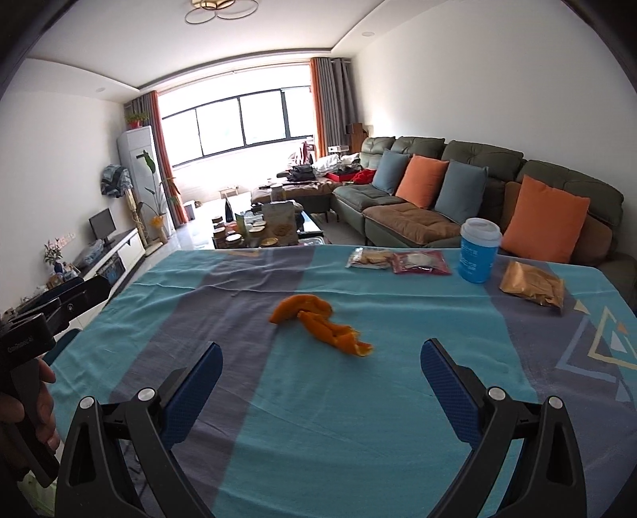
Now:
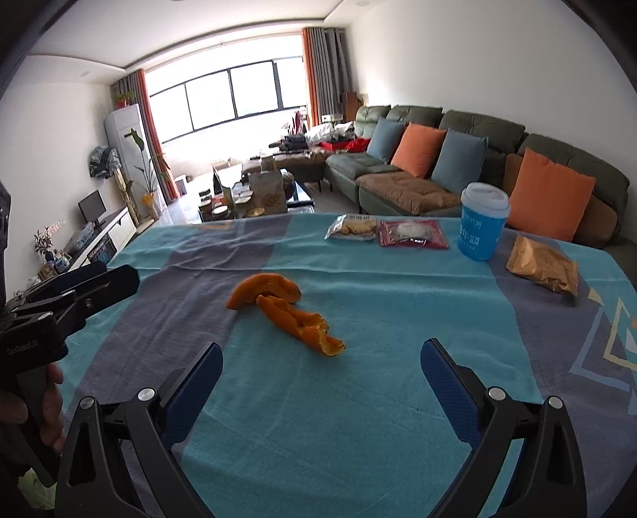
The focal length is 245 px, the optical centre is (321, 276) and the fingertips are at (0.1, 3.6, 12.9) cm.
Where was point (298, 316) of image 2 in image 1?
[333, 328]
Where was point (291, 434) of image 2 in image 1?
[333, 418]
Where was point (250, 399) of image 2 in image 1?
[296, 393]
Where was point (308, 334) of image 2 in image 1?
[342, 342]
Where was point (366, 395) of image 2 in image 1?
[391, 386]
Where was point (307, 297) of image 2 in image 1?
[337, 314]
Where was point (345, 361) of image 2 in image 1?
[373, 362]
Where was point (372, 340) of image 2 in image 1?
[393, 346]
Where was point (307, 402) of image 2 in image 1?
[344, 393]
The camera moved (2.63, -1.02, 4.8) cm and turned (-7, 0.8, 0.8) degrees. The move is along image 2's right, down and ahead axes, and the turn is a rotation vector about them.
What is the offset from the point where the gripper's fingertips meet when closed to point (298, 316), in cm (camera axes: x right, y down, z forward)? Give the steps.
Same point in image 1: (333, 328)
Lens distortion: small
Without the rotation = (333, 328) rotated by (7, -0.8, -0.8) degrees = (330, 297)
Shift in x = 330 − 298 = 32 px
Pixels from centre = 330 − 321 = 9 px
Depth = (focal length × move right − pixels from centre × move ahead) ÷ shift = (245 × 2.63 − 9 × 4.8) ÷ 32 = (644.35 − 43.2) ÷ 32 = 601.15 ÷ 32 = 18.8 cm
Right of the camera = (x − centre x) × depth ÷ focal length = (298 − 321) × 18.8 ÷ 245 = -1.8 cm
Down from the camera = (y − centre y) × depth ÷ focal length = (316 − 276) × 18.8 ÷ 245 = 3.1 cm
Offset = (right, down, depth) − fingertips = (-1.8, 3.1, 18.8) − (0.1, 3.6, 12.9) = (-1.9, -0.5, 5.9) cm
Would closing now pinch that exact spot? no
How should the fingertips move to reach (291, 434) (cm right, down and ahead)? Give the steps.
Same point in image 1: (333, 418)
Lens distortion: too large to triangulate
Depth by eye ≈ 12.6 cm
Right of the camera ≈ -1.8 cm
Down from the camera ≈ 9.6 cm
Offset = (right, down, depth) − fingertips = (-1.8, 9.6, 12.6) − (0.1, 3.6, 12.9) = (-1.9, 6.0, -0.3) cm
Would closing now pinch that exact spot? no
